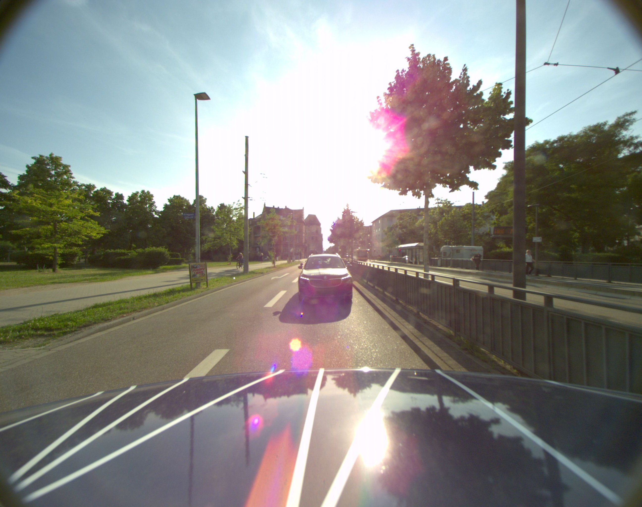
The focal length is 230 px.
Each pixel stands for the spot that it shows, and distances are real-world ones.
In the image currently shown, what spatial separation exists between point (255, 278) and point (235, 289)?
4.71m

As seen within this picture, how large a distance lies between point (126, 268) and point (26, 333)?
77.9 feet

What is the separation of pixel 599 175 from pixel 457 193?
2366cm

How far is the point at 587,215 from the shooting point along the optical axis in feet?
71.2

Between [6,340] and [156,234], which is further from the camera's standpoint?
[156,234]

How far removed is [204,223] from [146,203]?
10.3 meters

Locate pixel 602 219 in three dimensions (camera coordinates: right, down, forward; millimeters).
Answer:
(23458, -3018, 18864)

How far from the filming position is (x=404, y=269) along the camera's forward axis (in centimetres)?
2625

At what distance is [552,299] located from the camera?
8.75 m

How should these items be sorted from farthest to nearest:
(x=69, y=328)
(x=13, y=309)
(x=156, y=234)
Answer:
(x=156, y=234), (x=13, y=309), (x=69, y=328)

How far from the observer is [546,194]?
20.8m

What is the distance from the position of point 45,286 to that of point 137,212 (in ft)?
99.7

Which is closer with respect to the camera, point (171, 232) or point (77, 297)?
point (77, 297)

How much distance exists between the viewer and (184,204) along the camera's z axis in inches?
1586

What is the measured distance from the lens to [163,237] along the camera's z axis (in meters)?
43.5

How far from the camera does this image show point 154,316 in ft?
20.4

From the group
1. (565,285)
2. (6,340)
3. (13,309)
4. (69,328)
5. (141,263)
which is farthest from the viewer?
(141,263)

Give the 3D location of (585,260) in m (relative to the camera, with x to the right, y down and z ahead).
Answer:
(22.68, 0.39, 19.40)

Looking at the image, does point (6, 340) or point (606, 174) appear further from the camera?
point (606, 174)

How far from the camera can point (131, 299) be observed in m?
8.18

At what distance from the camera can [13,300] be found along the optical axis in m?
7.66

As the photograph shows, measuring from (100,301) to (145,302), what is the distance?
1692 millimetres

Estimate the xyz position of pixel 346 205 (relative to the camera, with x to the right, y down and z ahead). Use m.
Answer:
(2.53, -5.20, 23.29)
